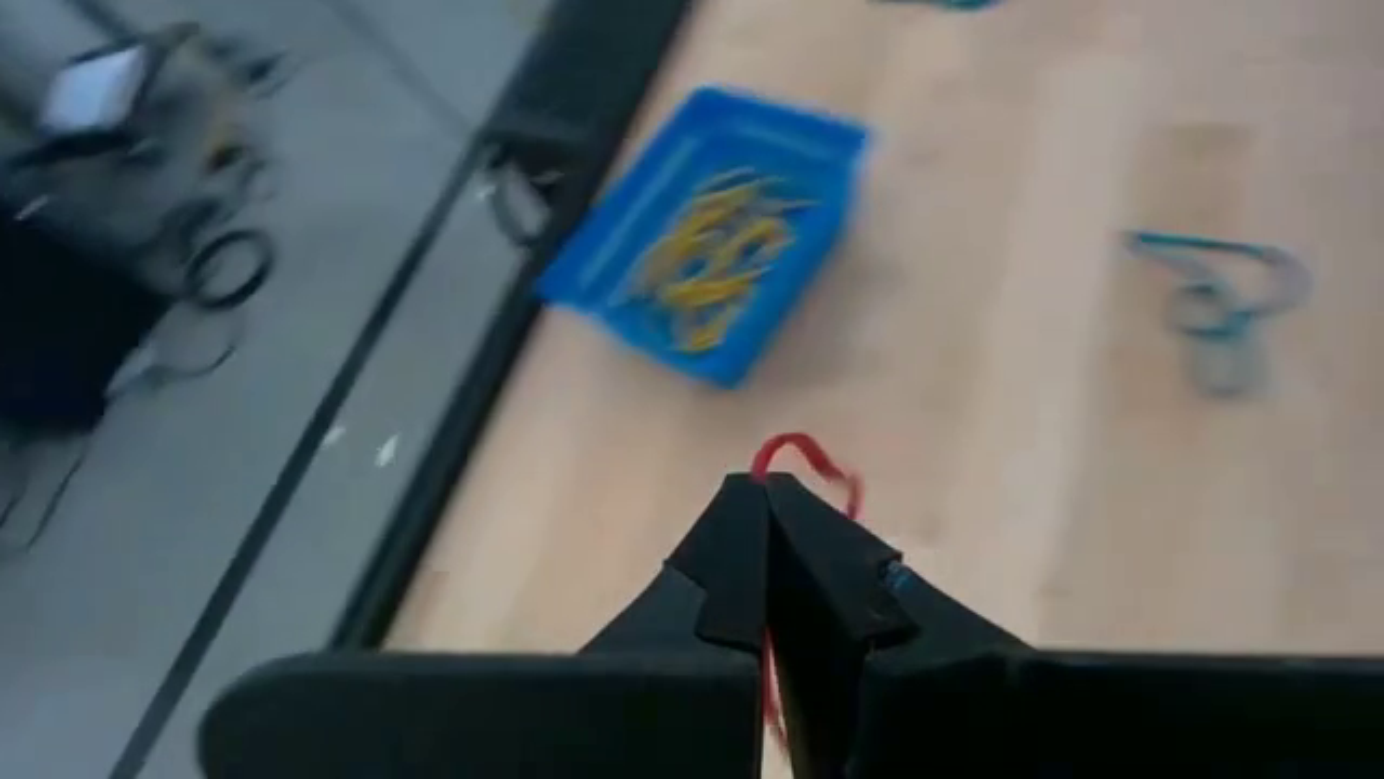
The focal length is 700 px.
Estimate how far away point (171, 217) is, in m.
2.186
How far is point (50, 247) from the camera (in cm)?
176.9
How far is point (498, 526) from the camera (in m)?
0.377
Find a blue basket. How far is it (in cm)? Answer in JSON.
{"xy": [703, 228], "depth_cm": 40.6}
